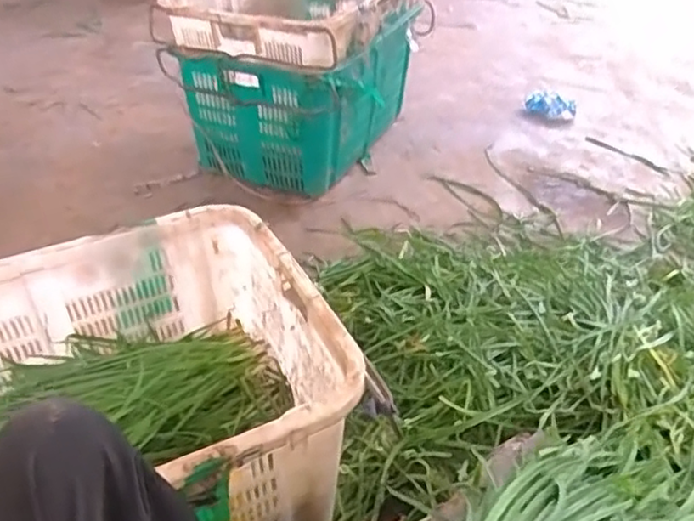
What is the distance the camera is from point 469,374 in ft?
3.484

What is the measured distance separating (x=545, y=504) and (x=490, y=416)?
413 mm

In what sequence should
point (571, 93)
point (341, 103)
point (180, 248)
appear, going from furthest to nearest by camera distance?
point (571, 93), point (341, 103), point (180, 248)

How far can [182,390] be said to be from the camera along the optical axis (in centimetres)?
92.3

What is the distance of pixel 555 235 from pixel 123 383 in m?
1.101

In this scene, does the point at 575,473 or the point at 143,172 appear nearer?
the point at 575,473

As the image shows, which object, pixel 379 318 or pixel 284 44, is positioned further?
pixel 284 44

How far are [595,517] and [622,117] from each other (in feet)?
6.005

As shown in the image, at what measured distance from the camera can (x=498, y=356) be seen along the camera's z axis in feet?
3.596

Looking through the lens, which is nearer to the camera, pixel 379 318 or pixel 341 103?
pixel 379 318

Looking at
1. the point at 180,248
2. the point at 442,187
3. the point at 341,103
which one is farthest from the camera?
the point at 442,187

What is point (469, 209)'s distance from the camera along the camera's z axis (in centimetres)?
171.7

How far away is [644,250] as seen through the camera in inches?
59.80

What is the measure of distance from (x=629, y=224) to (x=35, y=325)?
1.378 m

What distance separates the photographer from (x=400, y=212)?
1699 mm

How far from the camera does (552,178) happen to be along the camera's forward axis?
72.27 inches

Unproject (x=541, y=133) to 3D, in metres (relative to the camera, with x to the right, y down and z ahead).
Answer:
(0.619, -0.404, 2.070)

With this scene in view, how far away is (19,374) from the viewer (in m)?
1.010

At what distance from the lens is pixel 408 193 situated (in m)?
1.790

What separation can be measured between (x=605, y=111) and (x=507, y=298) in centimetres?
125.6

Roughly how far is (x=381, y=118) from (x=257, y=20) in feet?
2.184

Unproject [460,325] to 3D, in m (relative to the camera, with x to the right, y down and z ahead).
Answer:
(0.206, 0.119, 1.166)

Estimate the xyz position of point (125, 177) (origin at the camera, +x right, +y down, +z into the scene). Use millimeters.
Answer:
(-617, -232, 1745)
